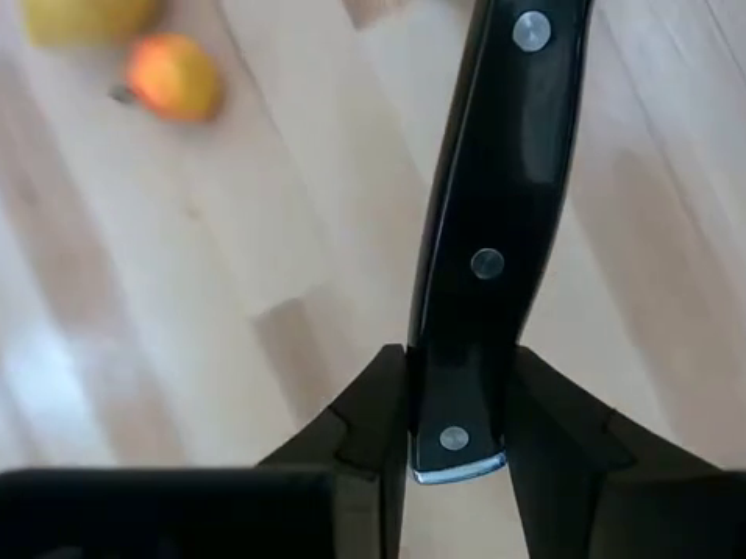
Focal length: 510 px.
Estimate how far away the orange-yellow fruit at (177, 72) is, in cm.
18.7
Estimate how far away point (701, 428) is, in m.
0.174
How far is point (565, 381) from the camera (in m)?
0.084
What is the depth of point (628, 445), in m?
0.063
